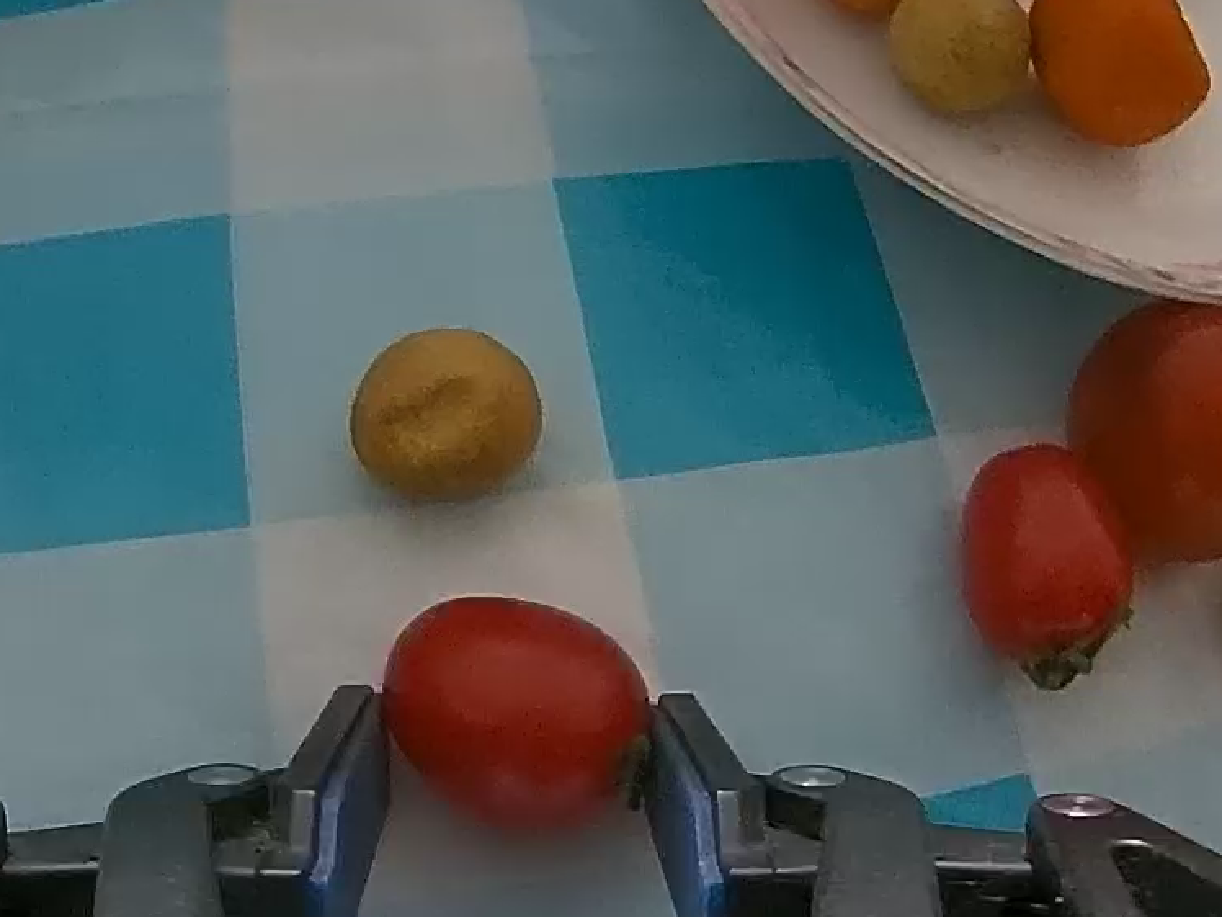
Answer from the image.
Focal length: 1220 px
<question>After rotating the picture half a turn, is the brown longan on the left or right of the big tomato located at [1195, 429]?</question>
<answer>right</answer>
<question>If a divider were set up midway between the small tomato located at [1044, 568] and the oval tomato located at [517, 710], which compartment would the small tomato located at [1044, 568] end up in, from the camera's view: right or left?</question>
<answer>right</answer>
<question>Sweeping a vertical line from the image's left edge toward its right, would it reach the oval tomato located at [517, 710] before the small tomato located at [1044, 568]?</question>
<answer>yes</answer>
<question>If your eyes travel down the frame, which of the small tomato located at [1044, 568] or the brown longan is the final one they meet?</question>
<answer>the small tomato</answer>
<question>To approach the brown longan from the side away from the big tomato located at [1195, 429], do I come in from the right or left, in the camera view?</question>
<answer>left</answer>
